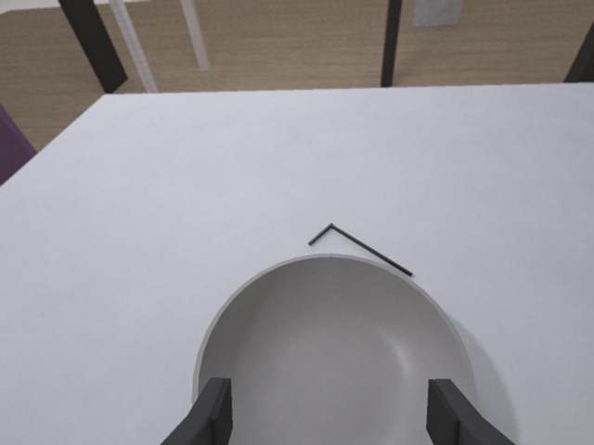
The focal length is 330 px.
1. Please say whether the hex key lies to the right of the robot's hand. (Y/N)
Y.
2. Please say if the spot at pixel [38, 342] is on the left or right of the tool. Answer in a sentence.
The answer is left.
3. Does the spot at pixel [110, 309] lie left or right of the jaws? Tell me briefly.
Left!
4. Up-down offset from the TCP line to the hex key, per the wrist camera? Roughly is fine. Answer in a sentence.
Go 0.04m up.
